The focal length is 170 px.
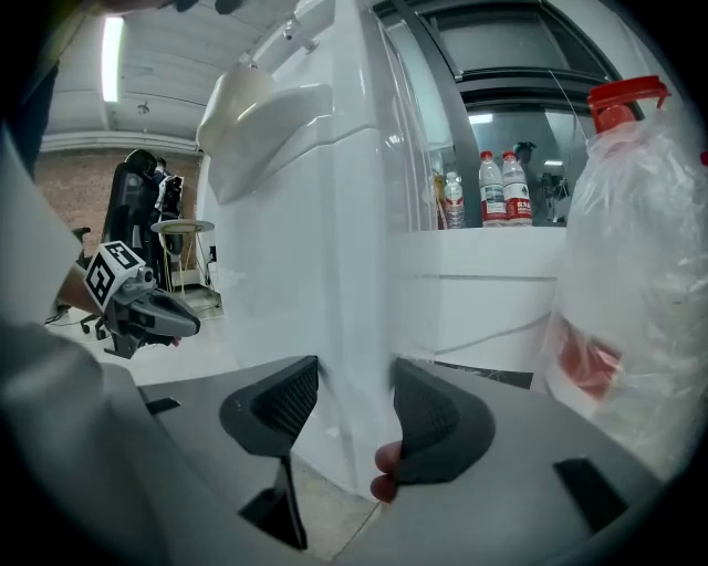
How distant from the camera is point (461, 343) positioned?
296 millimetres

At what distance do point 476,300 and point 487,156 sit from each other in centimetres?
37.7

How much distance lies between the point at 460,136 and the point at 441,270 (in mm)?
542

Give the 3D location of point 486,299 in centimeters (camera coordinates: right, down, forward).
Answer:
(24.5, 4.2, 26.8)

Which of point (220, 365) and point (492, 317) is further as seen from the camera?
point (220, 365)

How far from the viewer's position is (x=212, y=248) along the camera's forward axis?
1671 millimetres

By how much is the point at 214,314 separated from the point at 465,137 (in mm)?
1675

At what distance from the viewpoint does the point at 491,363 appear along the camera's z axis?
0.261 meters

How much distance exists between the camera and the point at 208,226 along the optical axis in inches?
39.48

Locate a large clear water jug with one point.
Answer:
[631, 275]

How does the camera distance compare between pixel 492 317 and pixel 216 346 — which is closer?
pixel 492 317

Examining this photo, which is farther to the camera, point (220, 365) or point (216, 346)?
point (216, 346)

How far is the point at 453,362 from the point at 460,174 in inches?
22.09

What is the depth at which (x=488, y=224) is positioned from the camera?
0.337m

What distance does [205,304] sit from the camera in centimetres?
121.2

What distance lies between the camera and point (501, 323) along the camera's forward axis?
252 millimetres

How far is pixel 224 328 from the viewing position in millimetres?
752

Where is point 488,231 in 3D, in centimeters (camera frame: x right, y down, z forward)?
(24.4, -8.4, 25.7)
